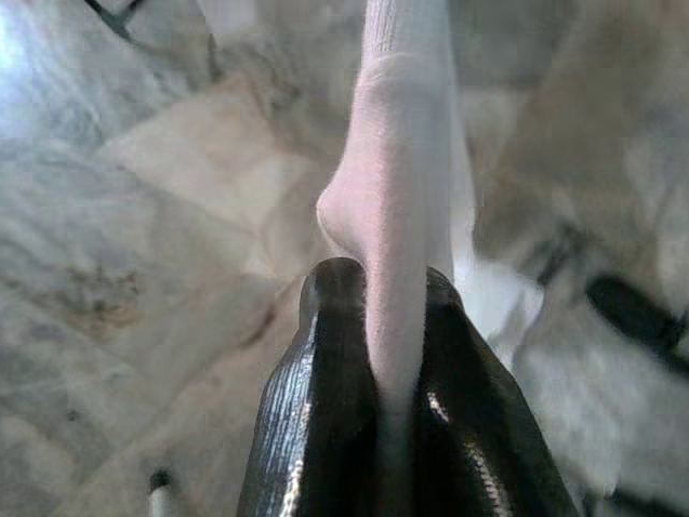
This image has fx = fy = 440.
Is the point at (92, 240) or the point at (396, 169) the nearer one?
The point at (396, 169)
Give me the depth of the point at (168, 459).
688 millimetres
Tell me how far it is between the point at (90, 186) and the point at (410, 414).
954 millimetres
